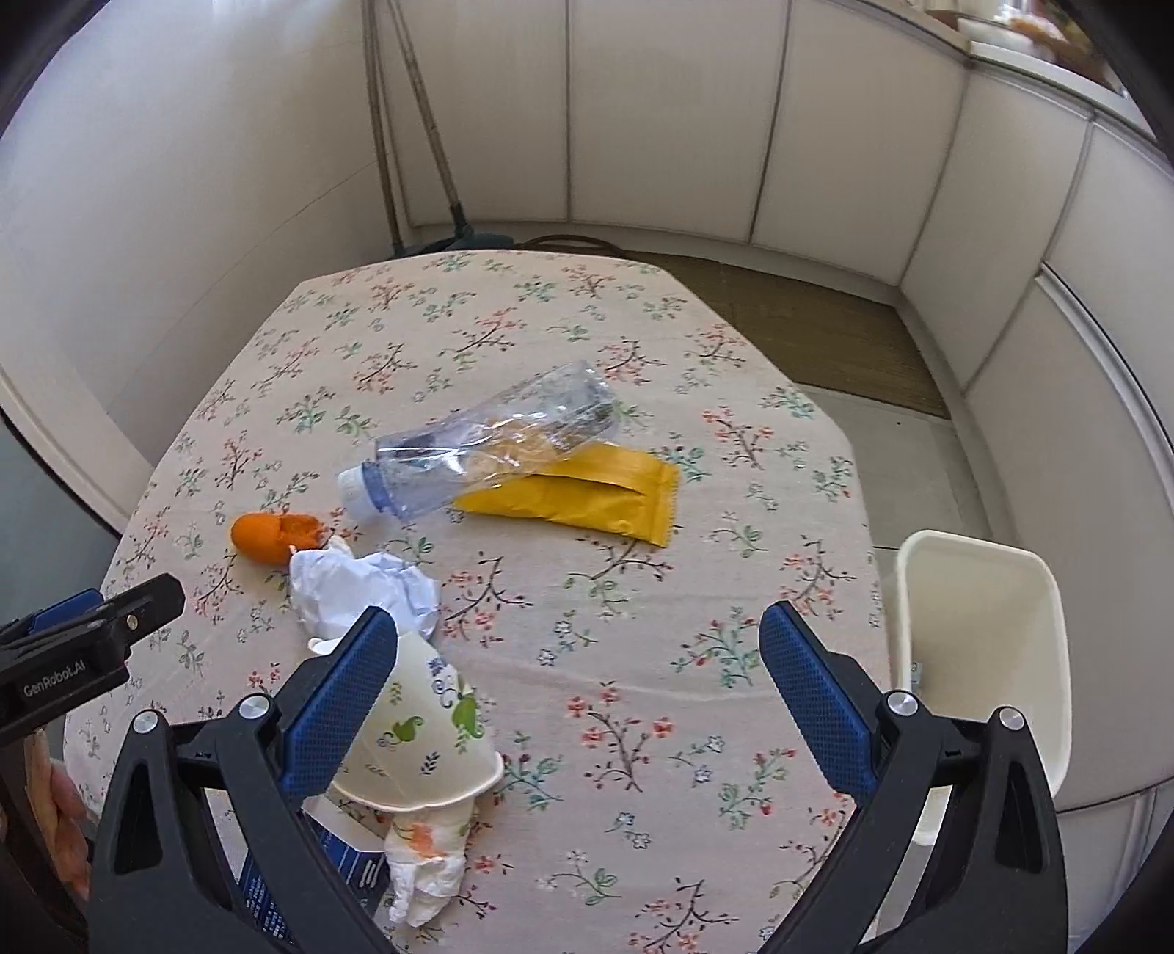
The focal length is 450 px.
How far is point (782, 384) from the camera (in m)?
0.35
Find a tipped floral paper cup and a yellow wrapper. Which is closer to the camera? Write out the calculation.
Tipped floral paper cup: at (434, 742), depth ~ 15.7 cm
Yellow wrapper: at (588, 496), depth ~ 26.8 cm
Depths: 15.7 < 26.8
Answer: tipped floral paper cup
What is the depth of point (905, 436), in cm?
66.0
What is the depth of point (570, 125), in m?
0.69
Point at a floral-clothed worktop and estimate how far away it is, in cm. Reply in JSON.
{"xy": [661, 705], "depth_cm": 21.1}
